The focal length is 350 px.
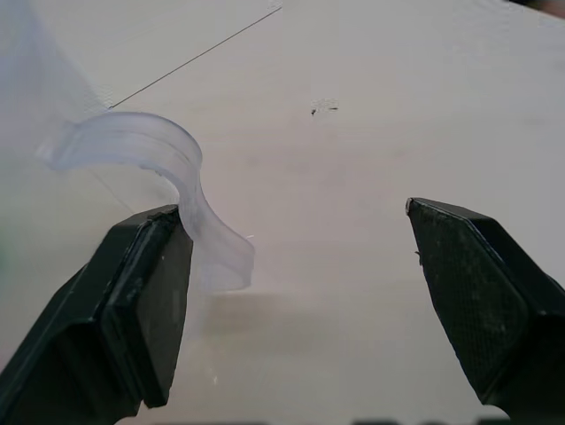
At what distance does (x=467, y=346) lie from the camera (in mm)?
71

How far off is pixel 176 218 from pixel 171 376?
0.034 metres

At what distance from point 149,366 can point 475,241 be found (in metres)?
0.067

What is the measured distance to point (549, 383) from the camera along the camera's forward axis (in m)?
0.056

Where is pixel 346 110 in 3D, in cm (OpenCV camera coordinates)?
(3.8, -6.0, 20.3)

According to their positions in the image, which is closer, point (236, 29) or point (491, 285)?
point (491, 285)

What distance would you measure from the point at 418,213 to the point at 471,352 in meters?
0.039

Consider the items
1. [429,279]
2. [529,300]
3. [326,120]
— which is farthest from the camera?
[326,120]

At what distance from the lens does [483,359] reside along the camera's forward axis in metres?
0.066

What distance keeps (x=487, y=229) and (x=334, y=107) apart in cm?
15.2

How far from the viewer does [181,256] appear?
0.269 feet

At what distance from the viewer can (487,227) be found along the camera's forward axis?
0.070m

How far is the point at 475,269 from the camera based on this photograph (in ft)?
0.221

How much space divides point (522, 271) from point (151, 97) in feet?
0.778

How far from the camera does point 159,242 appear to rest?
2.78 inches

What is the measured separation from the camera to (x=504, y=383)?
6.2 cm

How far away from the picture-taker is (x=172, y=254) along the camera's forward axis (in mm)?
76

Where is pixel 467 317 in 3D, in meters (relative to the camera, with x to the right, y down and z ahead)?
(0.038, 0.021, 0.071)

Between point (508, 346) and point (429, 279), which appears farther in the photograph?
point (429, 279)

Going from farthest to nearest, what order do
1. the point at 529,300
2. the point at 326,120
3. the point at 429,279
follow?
the point at 326,120
the point at 429,279
the point at 529,300

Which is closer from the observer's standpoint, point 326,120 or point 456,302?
point 456,302

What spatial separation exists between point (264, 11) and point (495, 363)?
0.296 m

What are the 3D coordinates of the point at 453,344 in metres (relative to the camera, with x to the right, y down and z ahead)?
(0.038, 0.030, 0.077)
